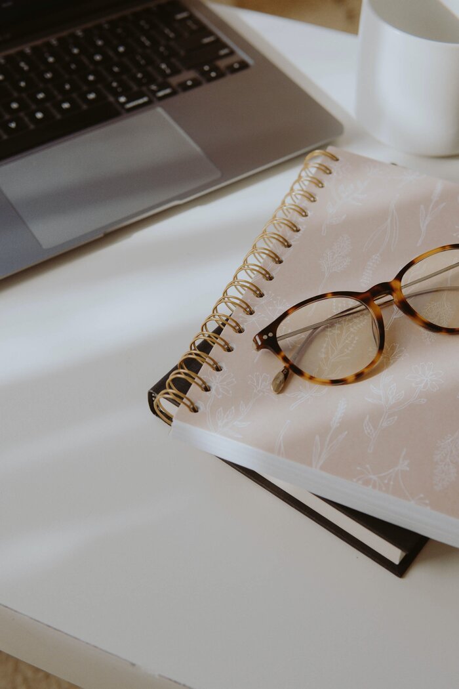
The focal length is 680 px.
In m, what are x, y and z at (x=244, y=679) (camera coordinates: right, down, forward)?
(0.01, 0.19, 0.39)

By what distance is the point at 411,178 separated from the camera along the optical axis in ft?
1.72

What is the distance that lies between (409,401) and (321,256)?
0.13m

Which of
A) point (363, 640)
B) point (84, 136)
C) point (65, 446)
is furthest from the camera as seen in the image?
point (84, 136)

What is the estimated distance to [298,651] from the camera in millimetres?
399

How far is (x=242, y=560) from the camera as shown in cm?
43

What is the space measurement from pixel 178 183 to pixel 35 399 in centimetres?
23

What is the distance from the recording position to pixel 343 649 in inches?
15.7

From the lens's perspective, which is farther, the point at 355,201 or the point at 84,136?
the point at 84,136

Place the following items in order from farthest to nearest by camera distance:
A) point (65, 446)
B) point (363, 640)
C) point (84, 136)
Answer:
point (84, 136) > point (65, 446) > point (363, 640)

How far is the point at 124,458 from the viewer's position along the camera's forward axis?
471mm

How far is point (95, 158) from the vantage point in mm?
610

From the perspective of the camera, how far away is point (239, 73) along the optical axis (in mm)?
684

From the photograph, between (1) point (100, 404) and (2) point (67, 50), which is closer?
(1) point (100, 404)

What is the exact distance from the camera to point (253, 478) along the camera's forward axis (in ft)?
1.47

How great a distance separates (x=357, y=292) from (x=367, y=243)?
0.06 m

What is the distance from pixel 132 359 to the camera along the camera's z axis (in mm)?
521

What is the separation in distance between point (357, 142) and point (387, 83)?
0.08 meters

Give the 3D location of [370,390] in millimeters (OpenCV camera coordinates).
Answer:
(87, 29, 422)

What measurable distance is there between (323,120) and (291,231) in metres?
0.20

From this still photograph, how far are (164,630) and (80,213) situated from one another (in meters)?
0.34

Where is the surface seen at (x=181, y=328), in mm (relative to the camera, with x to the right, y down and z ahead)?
(-38, -13, 539)
